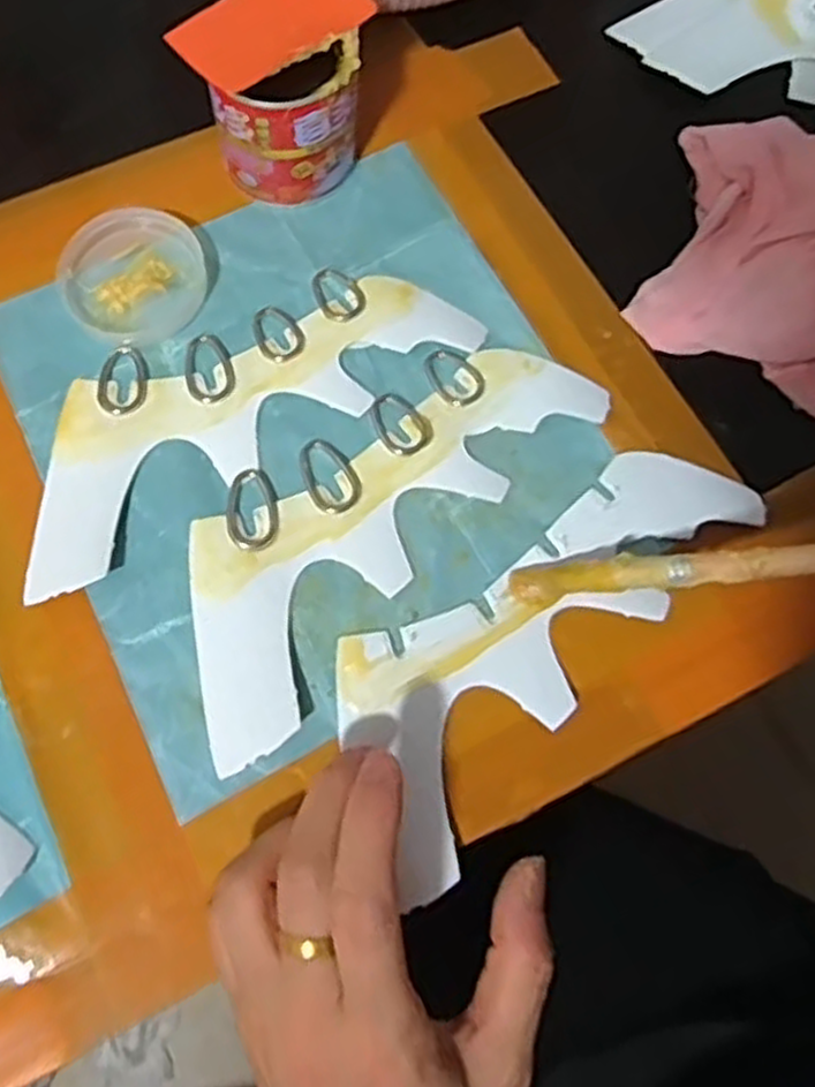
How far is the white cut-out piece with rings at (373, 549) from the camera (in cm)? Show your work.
Edges: (597, 385), (215, 773)
True size ≈ 22.2 cm
Apparent size = √((597 - 215)² + (773 - 385)²) = 544 px
Focal length ≈ 870 px
Depth = focal length · true size / apparent size = 870 · 22.2 / 544 = 35.5 cm
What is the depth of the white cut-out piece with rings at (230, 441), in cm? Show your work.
Edges: (22, 599), (481, 322)
True size ≈ 23.2 cm
Apparent size = √((481 - 22)² + (599 - 322)²) = 536 px
Depth = focal length · true size / apparent size = 870 · 23.2 / 536 = 37.7 cm
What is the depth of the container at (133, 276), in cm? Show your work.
Edges: (57, 276), (210, 277)
True size ≈ 7.0 cm
Apparent size = √((210 - 57)² + (277 - 276)²) = 153 px
Depth = focal length · true size / apparent size = 870 · 7.0 / 153 = 39.8 cm
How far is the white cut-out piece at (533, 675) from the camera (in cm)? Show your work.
Edges: (754, 491), (401, 909)
True size ≈ 21.2 cm
Apparent size = √((754 - 401)² + (909 - 491)²) = 547 px
Depth = focal length · true size / apparent size = 870 · 21.2 / 547 = 33.7 cm
